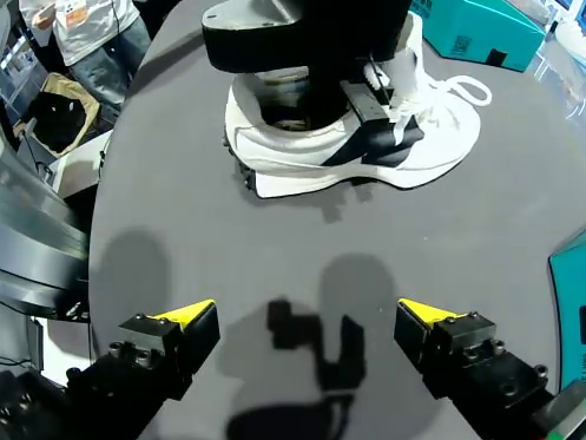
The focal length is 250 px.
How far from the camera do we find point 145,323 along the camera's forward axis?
0.227 ft

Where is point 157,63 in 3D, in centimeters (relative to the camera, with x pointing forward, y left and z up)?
(39.6, 29.3, 32.8)

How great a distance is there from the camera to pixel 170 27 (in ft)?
1.53

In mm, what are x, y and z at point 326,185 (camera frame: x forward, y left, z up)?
(257, -34, 36)

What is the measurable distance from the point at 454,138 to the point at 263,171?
0.21 metres

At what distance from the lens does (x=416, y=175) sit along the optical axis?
0.24 metres

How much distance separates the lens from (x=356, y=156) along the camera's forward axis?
0.22m

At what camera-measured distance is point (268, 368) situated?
204 millimetres

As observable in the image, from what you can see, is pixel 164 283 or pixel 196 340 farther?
pixel 164 283

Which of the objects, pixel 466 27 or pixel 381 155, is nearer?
pixel 381 155

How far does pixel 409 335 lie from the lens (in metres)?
0.09

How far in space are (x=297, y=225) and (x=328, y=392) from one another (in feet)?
0.55

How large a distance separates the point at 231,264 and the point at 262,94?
0.17m

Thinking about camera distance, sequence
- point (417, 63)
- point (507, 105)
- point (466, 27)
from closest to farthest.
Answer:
1. point (417, 63)
2. point (466, 27)
3. point (507, 105)

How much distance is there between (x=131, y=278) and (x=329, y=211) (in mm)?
241

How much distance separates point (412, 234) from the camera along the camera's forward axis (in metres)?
0.24

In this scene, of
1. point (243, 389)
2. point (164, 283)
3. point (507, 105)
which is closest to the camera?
point (243, 389)

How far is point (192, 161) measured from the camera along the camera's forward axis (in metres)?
0.29

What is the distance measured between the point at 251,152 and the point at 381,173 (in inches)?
5.25

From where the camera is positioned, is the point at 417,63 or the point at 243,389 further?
the point at 243,389

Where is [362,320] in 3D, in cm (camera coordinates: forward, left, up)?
(21.3, -6.4, -9.4)

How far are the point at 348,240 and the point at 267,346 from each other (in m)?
0.13

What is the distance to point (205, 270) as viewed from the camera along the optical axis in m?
0.24
